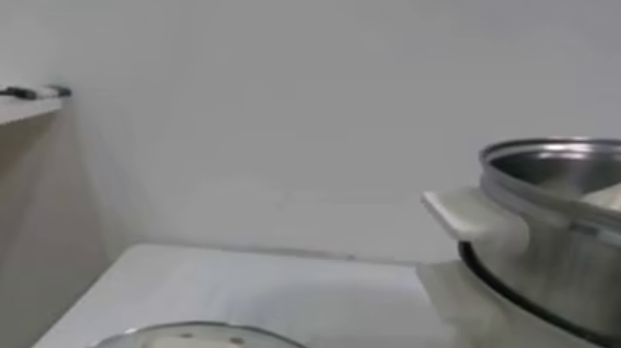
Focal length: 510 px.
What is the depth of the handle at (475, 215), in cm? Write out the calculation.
Physical size ≈ 6.9 cm
Edges: (424, 206), (525, 225)
Size in pixels = sqrt((525 - 424)^2 + (225 - 206)^2) = 103 px
Distance = focal length * physical size / size in pixels = 510 * 6.9 / 103 = 34.2 cm
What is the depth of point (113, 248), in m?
0.784
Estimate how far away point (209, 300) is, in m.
0.613
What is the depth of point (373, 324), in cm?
57.4
